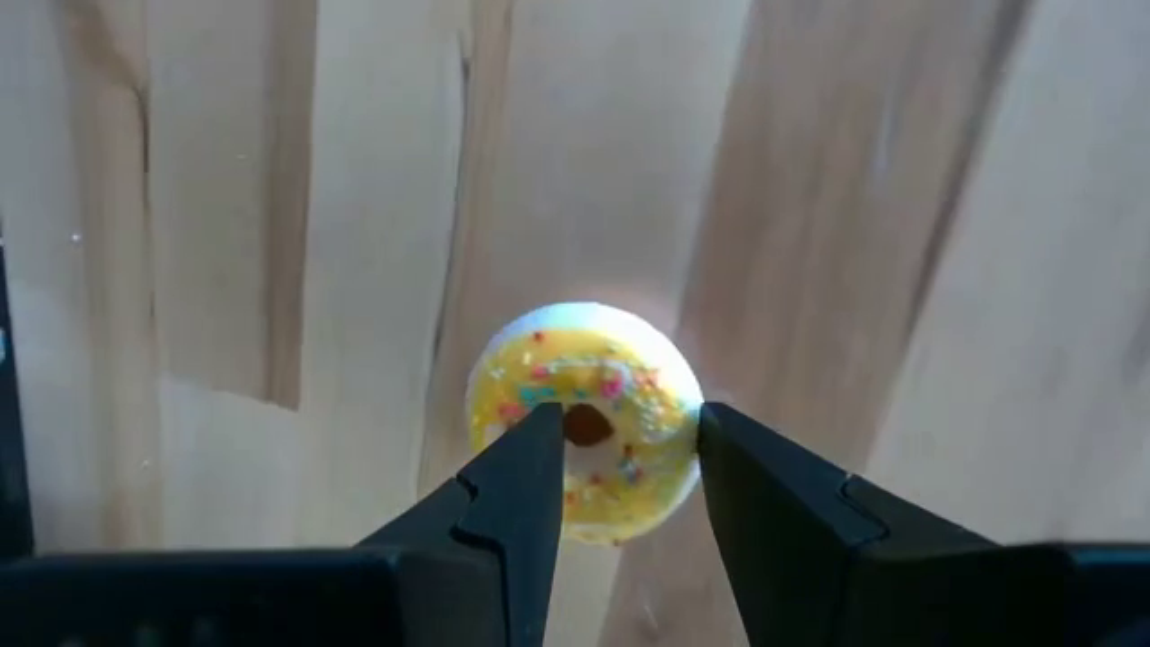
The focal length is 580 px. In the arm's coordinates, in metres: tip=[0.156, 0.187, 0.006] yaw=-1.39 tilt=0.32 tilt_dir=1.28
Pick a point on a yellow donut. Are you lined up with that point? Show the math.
Yellow donut: pixel (593, 389)
Where the gripper would land: (640, 424)
Offset right in the picture ≈ -0.008 m
Offset up in the picture ≈ 0.009 m
Picture right, in the arm's axes = (cos(yaw), sin(yaw)) = (cos(-1.39), sin(-1.39)) = (0.180, -0.984)
Picture up, in the arm's axes = (-sin(yaw), cos(yaw)) = (0.984, 0.180)
Move = offset right × picture right + offset up × picture up = -0.008 × (0.180, -0.984) + 0.009 × (0.984, 0.180) = (0.007, 0.009) m
Goal = tip + move = (0.156, 0.187) + (0.007, 0.009) = (0.163, 0.196) m
Length of the move = √(0.007² + 0.009²) = 0.011 m
Lined up (within 0.02 m)? 0.011 < 0.02, so yes
